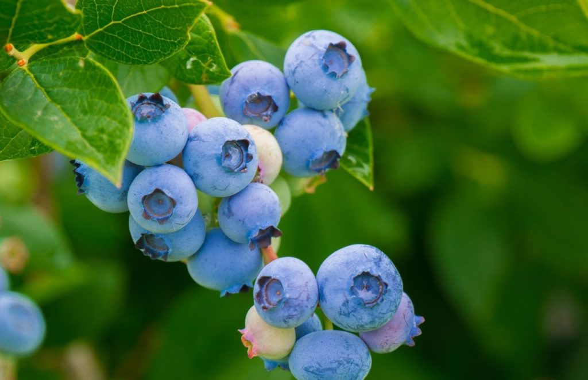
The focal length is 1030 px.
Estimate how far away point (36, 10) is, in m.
0.18
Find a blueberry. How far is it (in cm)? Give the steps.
Position in the image: (359, 288)
Opposite edges: (339, 249), (378, 327)
Span in pixels = √((378 - 339)² + (327 - 249)²) = 87 px
Actual span ≈ 1.6 cm
Distance = focal length · actual span / span in pixels = 1030 · 1.6 / 87 = 18.9 cm
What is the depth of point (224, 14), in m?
0.26
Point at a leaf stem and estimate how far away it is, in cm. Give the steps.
Position in the image: (35, 48)
Opposite edges: (8, 54), (81, 35)
Span in pixels = √((81 - 8)² + (54 - 35)²) = 75 px
Actual span ≈ 1.4 cm
Distance = focal length · actual span / span in pixels = 1030 · 1.4 / 75 = 19.2 cm
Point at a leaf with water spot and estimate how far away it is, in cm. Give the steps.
Position in the image: (360, 153)
Opposite edges: (360, 121), (360, 181)
Span in pixels = 181 - 121 = 60 px
Actual span ≈ 1.4 cm
Distance = focal length · actual span / span in pixels = 1030 · 1.4 / 60 = 24.0 cm
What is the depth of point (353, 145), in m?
0.24
